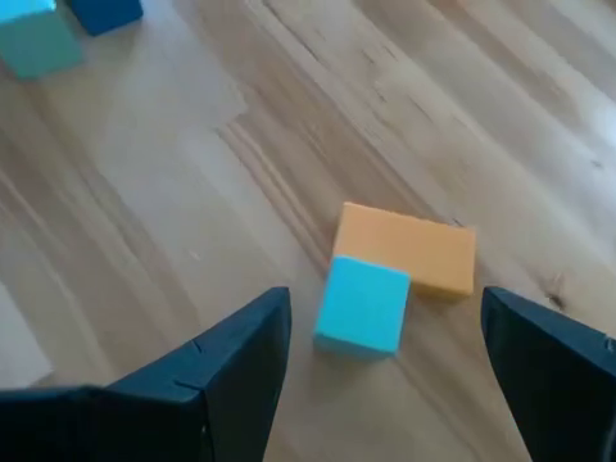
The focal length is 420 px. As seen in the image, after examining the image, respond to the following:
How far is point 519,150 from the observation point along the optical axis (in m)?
0.220

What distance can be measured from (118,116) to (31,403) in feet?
0.651

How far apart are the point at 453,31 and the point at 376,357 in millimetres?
205

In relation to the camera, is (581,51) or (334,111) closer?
(334,111)

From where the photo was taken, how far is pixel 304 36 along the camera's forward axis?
24.1 centimetres

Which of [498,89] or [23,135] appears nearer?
[23,135]

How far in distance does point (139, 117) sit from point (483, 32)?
0.684 ft

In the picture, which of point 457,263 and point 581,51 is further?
point 581,51

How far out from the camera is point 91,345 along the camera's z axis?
170 millimetres

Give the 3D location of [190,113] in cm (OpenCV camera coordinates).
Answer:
(-5.7, -5.8, 21.5)

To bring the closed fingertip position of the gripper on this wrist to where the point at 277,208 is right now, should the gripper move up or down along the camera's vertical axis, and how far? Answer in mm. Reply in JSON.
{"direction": "up", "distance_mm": 29}

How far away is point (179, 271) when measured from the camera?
0.602 feet

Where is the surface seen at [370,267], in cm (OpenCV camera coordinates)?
(2.4, 1.4, 15.7)

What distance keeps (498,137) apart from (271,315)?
0.188 meters

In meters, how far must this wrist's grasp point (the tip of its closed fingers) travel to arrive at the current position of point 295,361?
0.078

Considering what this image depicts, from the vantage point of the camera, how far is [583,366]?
0.202ft

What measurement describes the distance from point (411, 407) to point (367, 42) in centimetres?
19.7

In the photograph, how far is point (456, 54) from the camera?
244 millimetres

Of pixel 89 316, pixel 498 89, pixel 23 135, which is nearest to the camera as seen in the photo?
pixel 89 316

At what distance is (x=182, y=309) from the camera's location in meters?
0.177

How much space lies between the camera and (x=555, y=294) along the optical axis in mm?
188

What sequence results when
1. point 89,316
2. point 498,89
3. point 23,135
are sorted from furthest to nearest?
point 498,89 → point 23,135 → point 89,316

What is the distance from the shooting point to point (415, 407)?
16.6cm

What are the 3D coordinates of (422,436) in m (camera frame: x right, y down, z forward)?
(0.046, 0.082, 0.162)

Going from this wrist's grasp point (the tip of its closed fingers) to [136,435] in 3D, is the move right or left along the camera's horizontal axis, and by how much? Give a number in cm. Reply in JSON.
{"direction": "left", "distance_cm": 4.0}

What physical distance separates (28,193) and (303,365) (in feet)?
0.458

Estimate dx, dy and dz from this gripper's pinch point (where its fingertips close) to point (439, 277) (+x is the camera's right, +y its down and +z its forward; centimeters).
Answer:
(3.4, 0.1, 6.6)
